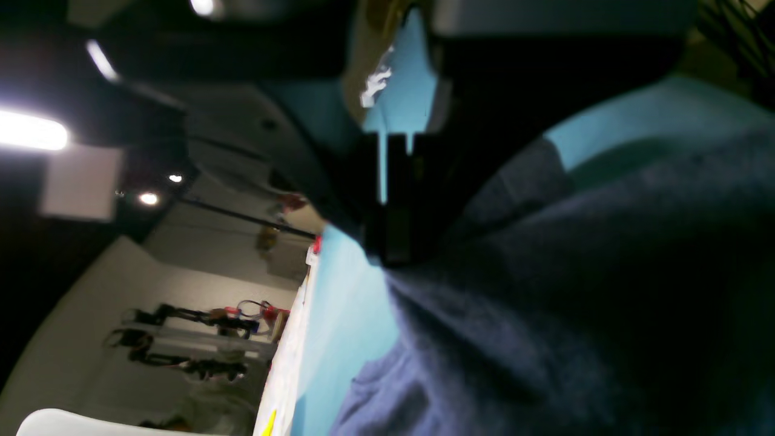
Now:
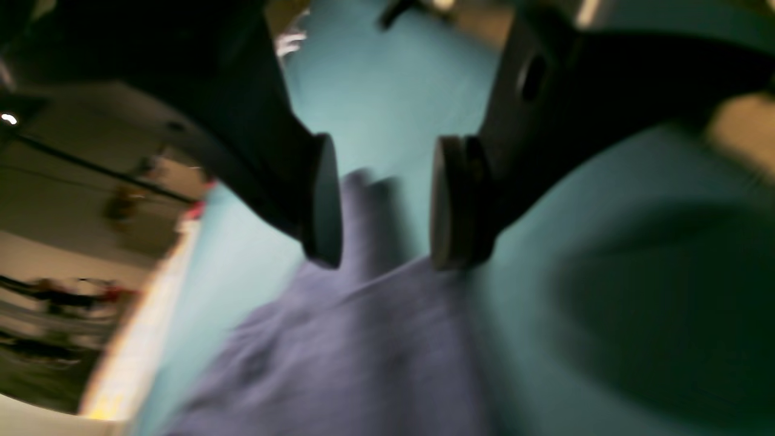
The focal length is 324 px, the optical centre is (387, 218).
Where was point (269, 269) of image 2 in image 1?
[375, 317]
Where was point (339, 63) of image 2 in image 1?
[421, 98]
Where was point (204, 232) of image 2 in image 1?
[323, 267]
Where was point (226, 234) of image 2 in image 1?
[340, 272]
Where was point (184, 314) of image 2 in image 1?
[315, 346]
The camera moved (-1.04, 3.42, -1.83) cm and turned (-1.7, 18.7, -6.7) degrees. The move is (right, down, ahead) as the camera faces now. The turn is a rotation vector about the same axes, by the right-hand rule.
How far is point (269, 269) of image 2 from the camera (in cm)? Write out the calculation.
Same point in image 1: (375, 317)
Lens distortion: small
Without the rotation = (375, 317) rotated by (1.7, -18.7, 6.7) degrees = (252, 305)
Disparity in y = 305 − 269 = 36 px
Pixels from centre = 305 − 218 = 87 px
Depth = (focal length × move down − pixels from centre × move ahead) / disparity = (324 × 3.42 − 87 × (-1.83)) / 36 = (1108.08 − (-159.21)) / 36 = 1267.29 / 36 = 35.2 cm
